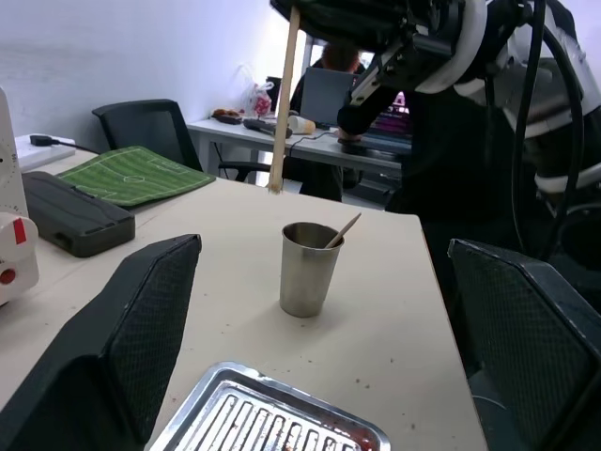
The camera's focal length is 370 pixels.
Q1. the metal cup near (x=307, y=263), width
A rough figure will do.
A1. Around 2 inches.

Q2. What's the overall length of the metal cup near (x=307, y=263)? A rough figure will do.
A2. Around 4 inches.

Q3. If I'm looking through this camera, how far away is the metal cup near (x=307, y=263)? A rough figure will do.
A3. Around 14 inches.

